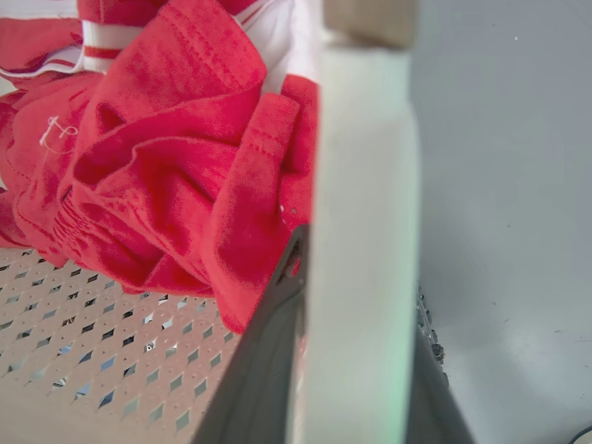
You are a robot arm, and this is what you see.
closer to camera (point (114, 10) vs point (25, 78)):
point (114, 10)
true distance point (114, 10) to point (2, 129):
13.0 cm
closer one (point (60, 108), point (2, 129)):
point (60, 108)
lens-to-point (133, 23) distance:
16.2 cm
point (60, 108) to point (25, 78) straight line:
5.3 cm
